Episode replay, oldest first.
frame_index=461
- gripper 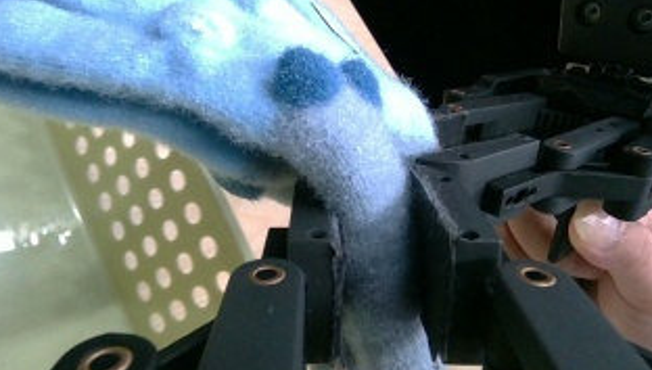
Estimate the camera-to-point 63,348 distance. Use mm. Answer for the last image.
190 mm

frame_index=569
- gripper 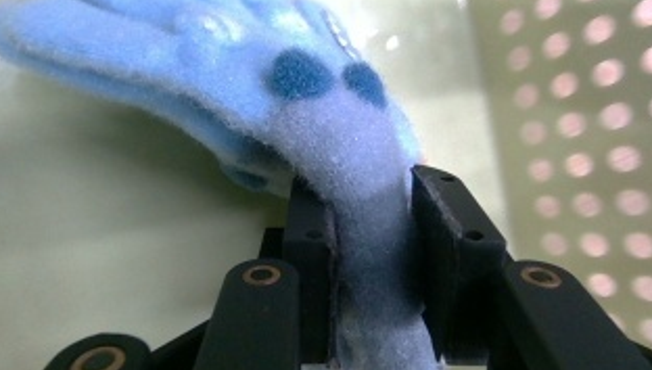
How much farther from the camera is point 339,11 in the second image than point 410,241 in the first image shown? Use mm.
80 mm

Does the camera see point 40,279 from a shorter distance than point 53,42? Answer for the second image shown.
No

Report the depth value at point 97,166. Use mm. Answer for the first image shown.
211 mm

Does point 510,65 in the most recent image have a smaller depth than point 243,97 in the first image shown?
No

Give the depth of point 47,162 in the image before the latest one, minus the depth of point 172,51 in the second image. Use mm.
140 mm

